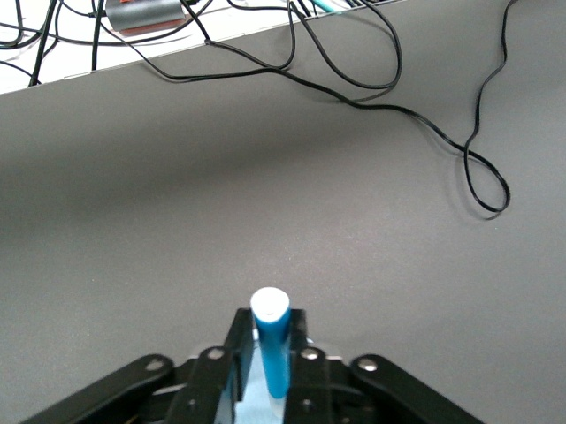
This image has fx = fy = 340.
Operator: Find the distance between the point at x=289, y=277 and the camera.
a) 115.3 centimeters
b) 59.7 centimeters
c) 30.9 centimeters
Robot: c
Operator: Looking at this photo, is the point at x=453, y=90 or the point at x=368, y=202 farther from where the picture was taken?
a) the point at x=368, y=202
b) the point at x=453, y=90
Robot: b
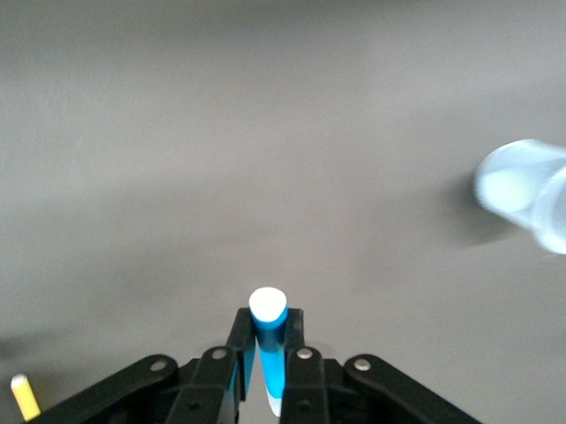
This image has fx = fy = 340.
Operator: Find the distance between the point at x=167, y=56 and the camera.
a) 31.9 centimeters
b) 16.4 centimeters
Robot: a
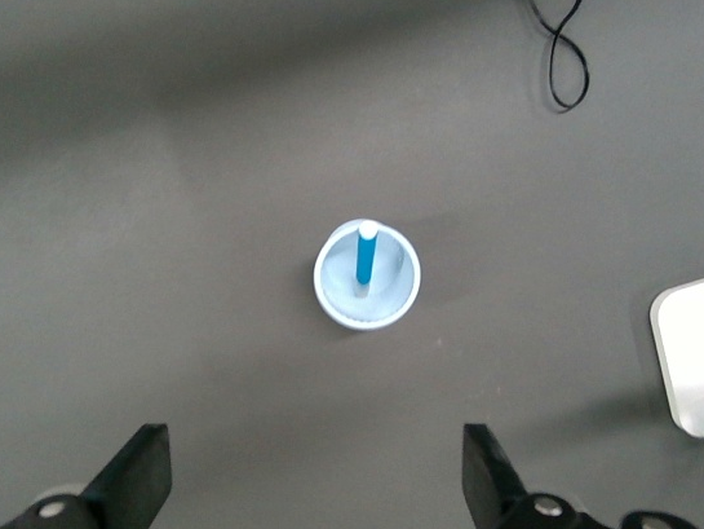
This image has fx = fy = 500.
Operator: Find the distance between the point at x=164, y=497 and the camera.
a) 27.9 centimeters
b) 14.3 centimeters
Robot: b
